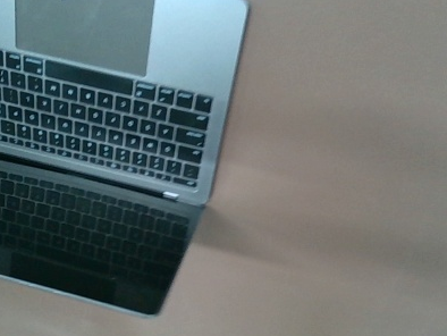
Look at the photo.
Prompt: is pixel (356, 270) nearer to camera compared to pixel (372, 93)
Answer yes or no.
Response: No.

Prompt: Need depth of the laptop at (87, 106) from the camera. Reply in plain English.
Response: 0.460 metres, roughly.

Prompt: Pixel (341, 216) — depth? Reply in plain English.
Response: 0.474 metres or so.

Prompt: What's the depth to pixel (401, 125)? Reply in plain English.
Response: Depth: 0.433 metres.

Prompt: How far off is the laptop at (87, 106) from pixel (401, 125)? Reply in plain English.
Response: Approximately 0.315 metres.

